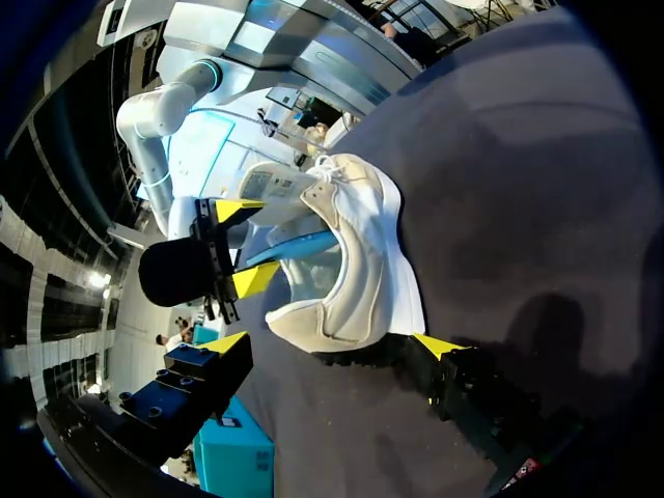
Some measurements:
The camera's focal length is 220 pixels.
Input: How far off is the spot at pixel (323, 396) from whoever took this picture? A rough figure will do.
Output: 241 mm
Input: I need to know: is the spot at pixel (272, 177) nearer the camera than the spot at pixel (178, 394) is? True or false?
Output: false
Input: What's nearer the camera in this picture, the spot at pixel (141, 232) or the spot at pixel (462, 90)?
Output: the spot at pixel (462, 90)
Input: Guess how far the spot at pixel (440, 136) is from the lens. A rough figure will do.
Output: 214 mm
Input: distance from the spot at pixel (462, 90) to the spot at pixel (517, 261)? A rough figure will do.
Output: 240 mm
Input: Give me the direct distance from the spot at pixel (323, 396) to the spot at pixel (178, 394). A rough figure will do.
Output: 245 mm
Input: Has the spot at pixel (517, 261) got more than 50 mm of space between it and the camera? True or false?
Output: true
